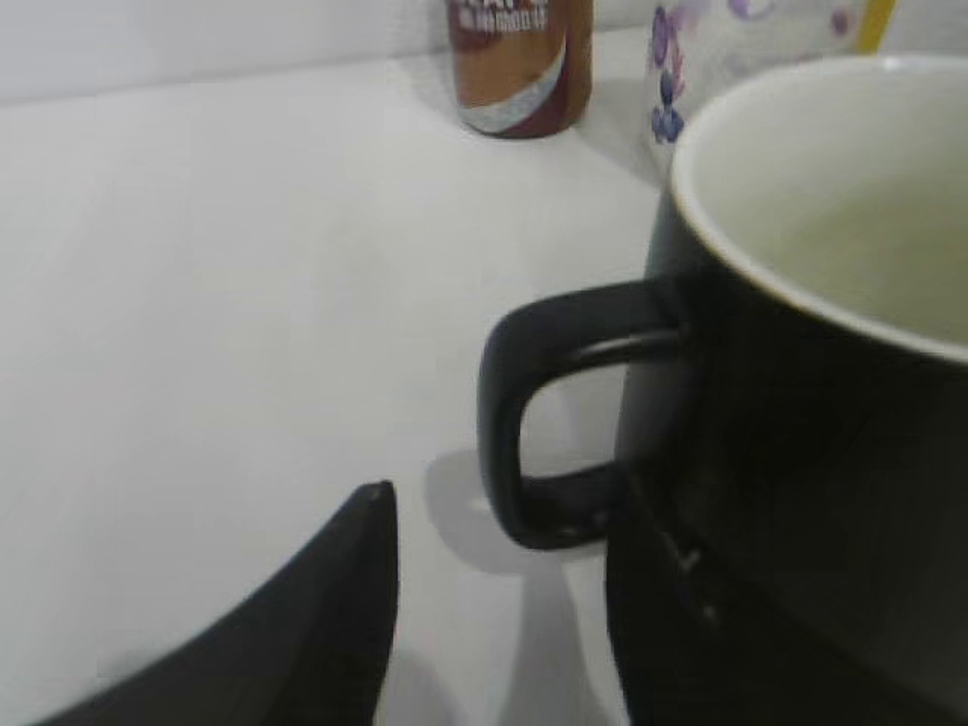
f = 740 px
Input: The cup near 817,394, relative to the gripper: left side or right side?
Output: Right
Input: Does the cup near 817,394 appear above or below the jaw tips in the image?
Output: Above
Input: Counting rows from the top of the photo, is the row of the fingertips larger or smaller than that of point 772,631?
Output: Smaller
